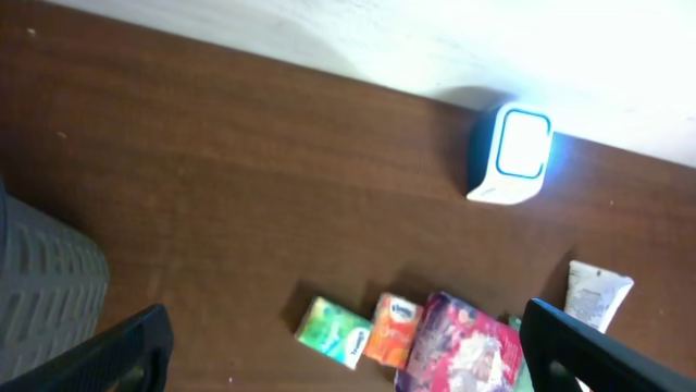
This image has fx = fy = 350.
- Would the gripper have to move left or right to meet the orange pack at pixel x=392, y=328?
- right
- The green pack at pixel x=335, y=329 is to the right of the end effector, true?
- no
- Tell me how far the end effector's fingertips are from the scanner at pixel x=511, y=155. Use inches.
- ~16.8 inches
- Looking through the gripper camera, what's the vertical distance between the gripper's aim line and the green pack at pixel x=335, y=329? Use inches.
- down by 9.2 inches
